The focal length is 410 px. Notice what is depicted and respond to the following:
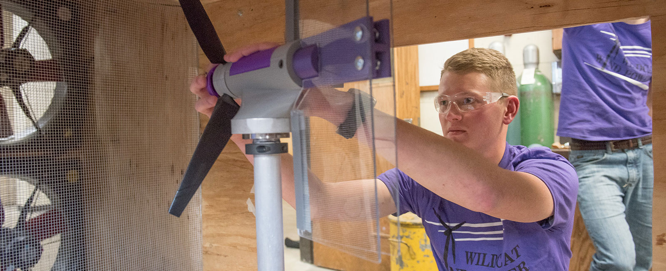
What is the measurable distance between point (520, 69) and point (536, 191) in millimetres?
2469

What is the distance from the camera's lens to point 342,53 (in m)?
0.44

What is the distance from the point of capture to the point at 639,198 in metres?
1.90

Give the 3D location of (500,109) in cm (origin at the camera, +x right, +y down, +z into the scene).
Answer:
(47, -7, 115)

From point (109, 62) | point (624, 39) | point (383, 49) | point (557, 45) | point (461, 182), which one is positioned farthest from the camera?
point (557, 45)

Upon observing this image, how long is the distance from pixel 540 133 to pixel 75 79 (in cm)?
251

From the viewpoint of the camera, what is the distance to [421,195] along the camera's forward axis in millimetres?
1129

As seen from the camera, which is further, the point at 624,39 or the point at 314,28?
the point at 624,39

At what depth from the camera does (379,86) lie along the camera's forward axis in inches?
17.2

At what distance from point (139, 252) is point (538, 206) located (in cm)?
88

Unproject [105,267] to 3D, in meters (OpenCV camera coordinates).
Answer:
(-0.50, 0.29, 0.90)

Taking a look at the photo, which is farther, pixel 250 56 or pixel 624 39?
pixel 624 39

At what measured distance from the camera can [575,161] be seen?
2025mm

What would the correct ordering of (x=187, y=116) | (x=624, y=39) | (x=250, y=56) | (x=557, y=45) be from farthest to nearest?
(x=557, y=45)
(x=624, y=39)
(x=187, y=116)
(x=250, y=56)

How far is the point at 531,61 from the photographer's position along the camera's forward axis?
2760 millimetres

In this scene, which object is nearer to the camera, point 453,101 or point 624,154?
point 453,101

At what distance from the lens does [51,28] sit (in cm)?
84

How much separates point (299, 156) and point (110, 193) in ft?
2.14

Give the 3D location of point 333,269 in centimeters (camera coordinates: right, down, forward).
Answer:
(0, 52, 157)

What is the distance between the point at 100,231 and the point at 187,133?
12.6 inches

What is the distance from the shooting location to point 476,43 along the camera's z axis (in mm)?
3088

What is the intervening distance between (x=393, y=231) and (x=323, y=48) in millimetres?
219

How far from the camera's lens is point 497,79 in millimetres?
1171
